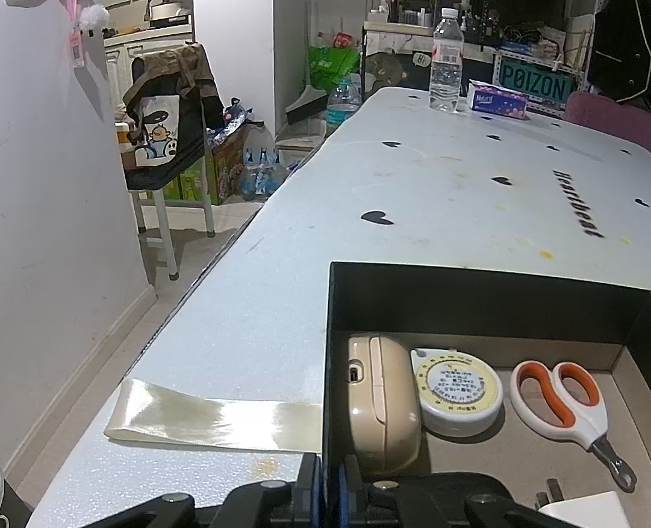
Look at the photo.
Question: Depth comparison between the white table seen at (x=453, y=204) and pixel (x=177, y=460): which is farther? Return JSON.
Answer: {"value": "white table seen at (x=453, y=204)"}

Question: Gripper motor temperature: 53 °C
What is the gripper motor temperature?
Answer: The gripper motor temperature is 53 °C.

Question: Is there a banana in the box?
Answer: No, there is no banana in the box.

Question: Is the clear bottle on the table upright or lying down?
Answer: The bottle is standing upright.

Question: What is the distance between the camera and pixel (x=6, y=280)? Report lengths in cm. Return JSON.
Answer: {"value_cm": 86.9}

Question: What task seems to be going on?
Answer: Handling a black box of small items

